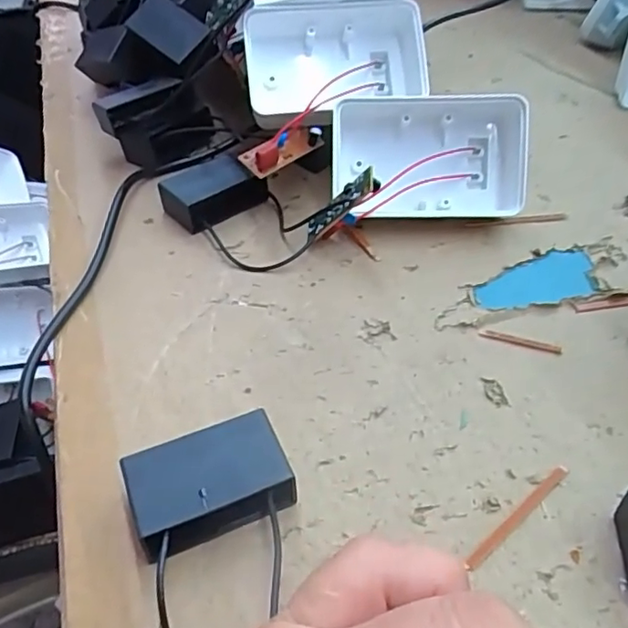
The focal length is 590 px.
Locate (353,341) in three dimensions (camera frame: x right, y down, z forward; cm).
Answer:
(1.6, 1.1, 24.1)

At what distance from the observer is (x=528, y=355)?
233 mm

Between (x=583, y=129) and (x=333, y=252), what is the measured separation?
197 millimetres

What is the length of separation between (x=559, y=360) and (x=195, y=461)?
0.470 ft

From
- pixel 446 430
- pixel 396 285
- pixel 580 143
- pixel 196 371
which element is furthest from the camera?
pixel 580 143

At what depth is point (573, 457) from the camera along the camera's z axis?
0.20 meters

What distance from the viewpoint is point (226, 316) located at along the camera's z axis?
255 mm

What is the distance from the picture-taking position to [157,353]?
23.8 centimetres

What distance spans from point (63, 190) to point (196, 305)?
130 millimetres

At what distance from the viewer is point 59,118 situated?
395 mm

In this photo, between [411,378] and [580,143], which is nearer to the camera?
[411,378]

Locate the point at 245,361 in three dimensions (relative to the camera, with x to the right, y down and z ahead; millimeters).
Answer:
(-27, 19, 233)

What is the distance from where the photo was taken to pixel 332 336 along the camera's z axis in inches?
9.56

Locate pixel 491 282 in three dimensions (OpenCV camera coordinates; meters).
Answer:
(0.080, -0.014, 0.266)

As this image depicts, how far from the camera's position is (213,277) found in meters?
0.27

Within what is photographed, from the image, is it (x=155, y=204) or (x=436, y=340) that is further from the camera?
(x=155, y=204)

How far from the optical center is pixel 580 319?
0.25m

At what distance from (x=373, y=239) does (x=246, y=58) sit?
0.13 metres

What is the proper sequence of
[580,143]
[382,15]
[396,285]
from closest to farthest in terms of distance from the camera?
1. [396,285]
2. [382,15]
3. [580,143]

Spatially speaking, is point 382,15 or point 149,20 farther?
point 149,20

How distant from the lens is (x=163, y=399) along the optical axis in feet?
0.73

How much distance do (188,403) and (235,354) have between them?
0.092 ft

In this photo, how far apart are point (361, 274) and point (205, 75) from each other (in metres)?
0.19
